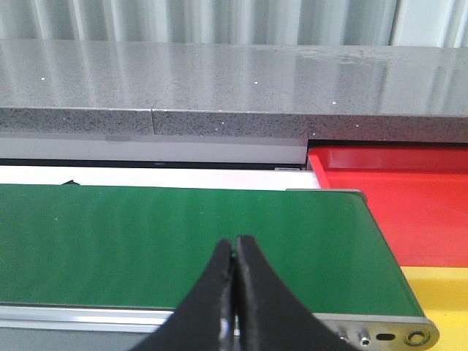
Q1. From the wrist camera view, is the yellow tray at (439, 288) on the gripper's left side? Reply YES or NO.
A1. NO

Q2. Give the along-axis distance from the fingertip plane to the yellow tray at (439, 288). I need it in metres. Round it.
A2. 0.16

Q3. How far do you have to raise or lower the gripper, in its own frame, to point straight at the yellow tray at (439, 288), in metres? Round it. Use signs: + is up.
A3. -0.14

